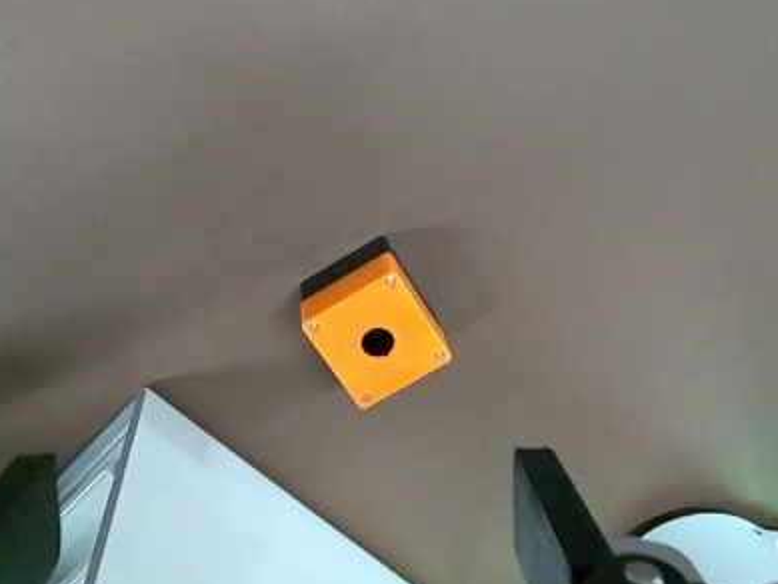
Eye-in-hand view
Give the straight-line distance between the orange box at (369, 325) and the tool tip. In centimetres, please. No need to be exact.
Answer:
34
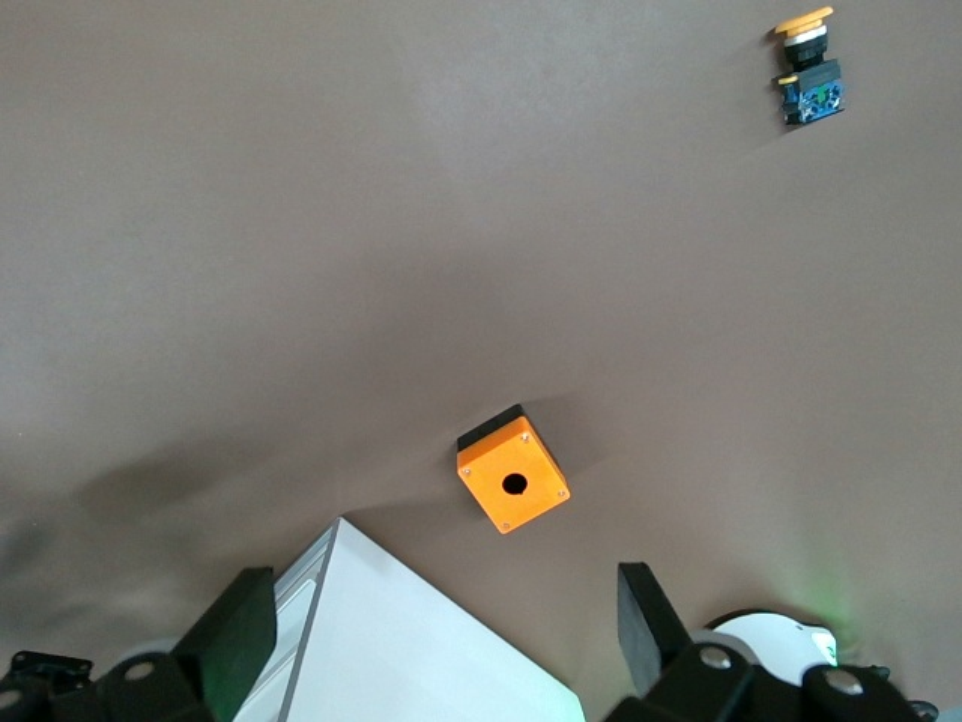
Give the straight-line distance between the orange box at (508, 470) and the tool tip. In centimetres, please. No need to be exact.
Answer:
34
